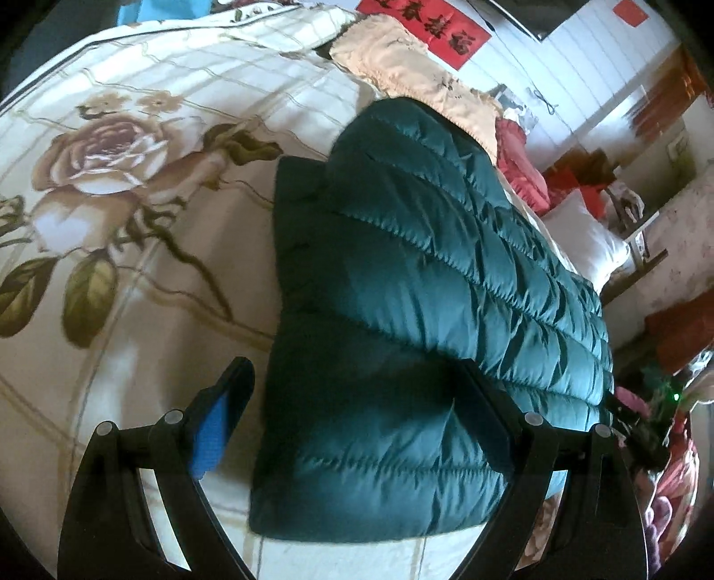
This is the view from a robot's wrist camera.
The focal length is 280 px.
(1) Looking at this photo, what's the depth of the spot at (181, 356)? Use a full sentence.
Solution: From where the picture was taken, the spot at (181, 356) is about 114 mm away.
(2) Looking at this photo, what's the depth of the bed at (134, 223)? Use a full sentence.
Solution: From where the picture was taken, the bed at (134, 223) is about 128 mm away.
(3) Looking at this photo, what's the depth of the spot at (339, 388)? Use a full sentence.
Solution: From where the picture was taken, the spot at (339, 388) is about 89 mm away.
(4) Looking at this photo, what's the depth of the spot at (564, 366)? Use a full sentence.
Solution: From where the picture was taken, the spot at (564, 366) is about 124 mm away.
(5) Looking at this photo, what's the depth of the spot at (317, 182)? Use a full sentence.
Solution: From where the picture was taken, the spot at (317, 182) is about 148 mm away.
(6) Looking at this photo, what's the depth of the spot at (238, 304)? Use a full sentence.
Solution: From where the picture was taken, the spot at (238, 304) is about 144 mm away.
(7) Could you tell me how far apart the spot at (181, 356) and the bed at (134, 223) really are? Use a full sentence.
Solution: Measured in 3D, the distance from the spot at (181, 356) to the bed at (134, 223) is 92 mm.
